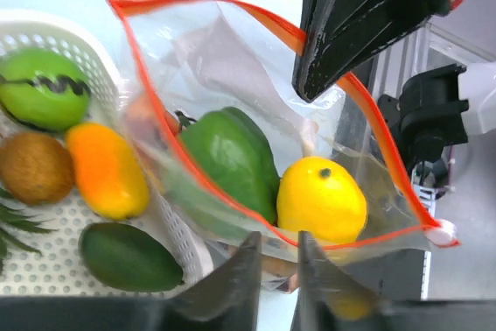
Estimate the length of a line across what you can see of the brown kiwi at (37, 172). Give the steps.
Real span ≈ 6.7 cm
Edge pixels: (37, 132), (37, 204)
Apparent span = 204 - 132 = 72 px
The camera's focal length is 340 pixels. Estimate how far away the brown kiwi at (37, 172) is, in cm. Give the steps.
Depth = focal length * real span / apparent span = 340 * 6.7 / 72 = 31.6 cm
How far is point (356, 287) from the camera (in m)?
0.088
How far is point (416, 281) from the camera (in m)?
0.445
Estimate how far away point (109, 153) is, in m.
0.332
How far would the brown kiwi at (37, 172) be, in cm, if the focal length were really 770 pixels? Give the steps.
Depth = focal length * real span / apparent span = 770 * 6.7 / 72 = 71.7 cm
